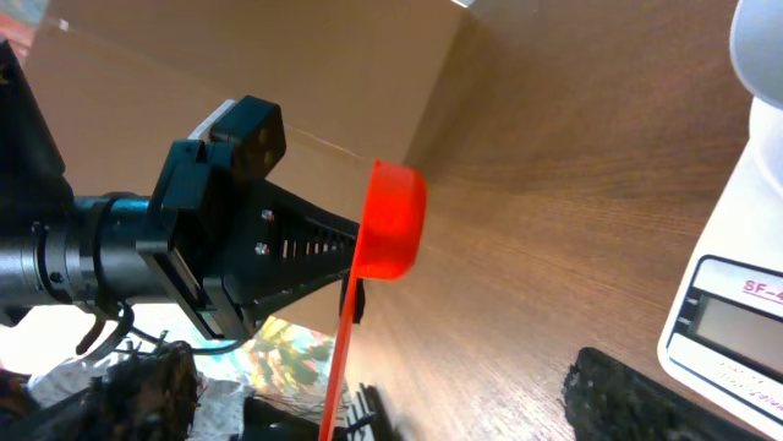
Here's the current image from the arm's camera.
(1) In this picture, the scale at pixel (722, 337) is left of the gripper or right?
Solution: Right.
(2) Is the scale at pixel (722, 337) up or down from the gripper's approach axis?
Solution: Down.
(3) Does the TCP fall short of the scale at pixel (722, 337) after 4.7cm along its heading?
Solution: Yes.
